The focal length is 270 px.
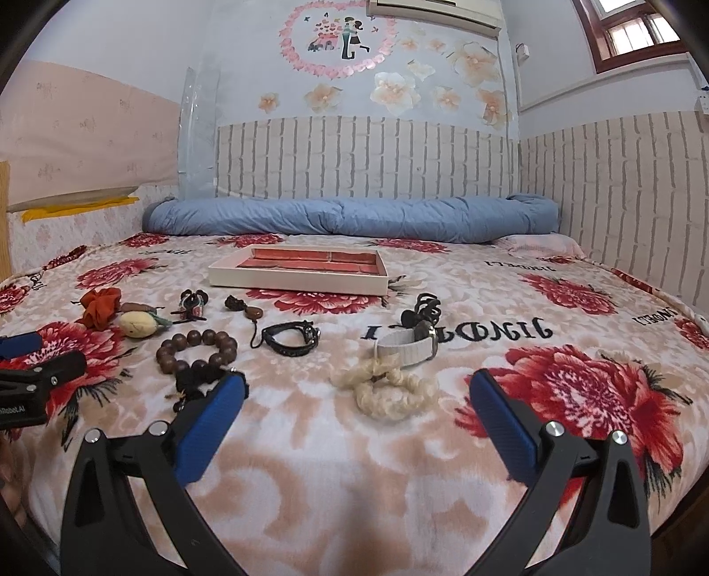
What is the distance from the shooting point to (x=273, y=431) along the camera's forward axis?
16.1cm

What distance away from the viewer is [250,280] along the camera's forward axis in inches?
18.22

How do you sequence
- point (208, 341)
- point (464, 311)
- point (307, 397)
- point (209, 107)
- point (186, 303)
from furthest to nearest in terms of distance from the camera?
point (209, 107), point (464, 311), point (186, 303), point (208, 341), point (307, 397)

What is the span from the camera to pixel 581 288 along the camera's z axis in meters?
0.57

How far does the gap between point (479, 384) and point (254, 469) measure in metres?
0.13

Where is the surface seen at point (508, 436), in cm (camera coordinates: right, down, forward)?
(5.1, 4.9, 7.1)

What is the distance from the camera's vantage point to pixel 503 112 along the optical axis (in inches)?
49.02

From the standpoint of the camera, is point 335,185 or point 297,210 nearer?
point 297,210

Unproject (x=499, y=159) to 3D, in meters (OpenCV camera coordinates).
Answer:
(0.877, -0.797, 1.357)

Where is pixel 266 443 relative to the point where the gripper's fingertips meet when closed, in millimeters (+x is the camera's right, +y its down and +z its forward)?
(-59, 62, 20)

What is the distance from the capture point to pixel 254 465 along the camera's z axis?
5.15 inches

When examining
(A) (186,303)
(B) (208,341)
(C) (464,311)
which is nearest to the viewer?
(B) (208,341)

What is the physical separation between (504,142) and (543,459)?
1802mm

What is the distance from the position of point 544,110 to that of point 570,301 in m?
1.27

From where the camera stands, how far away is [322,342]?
1.013 feet

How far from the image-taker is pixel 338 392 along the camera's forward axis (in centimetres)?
21.1

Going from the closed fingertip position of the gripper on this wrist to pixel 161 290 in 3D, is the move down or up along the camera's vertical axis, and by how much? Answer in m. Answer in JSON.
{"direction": "up", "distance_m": 0.037}

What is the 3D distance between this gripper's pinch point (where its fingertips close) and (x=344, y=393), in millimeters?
95

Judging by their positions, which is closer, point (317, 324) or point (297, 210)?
point (317, 324)

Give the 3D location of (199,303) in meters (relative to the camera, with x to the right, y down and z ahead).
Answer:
(-0.228, 0.019, 0.354)

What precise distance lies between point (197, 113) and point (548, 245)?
205.3 cm

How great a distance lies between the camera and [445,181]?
4.666ft

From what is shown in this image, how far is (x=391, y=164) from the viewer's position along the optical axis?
1398mm

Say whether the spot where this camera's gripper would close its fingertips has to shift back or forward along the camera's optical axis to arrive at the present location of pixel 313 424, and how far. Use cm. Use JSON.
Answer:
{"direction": "forward", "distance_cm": 4.4}

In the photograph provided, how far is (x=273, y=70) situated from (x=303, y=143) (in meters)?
0.56

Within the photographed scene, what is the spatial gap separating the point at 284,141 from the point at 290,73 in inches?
18.19

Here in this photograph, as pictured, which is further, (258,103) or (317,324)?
(258,103)
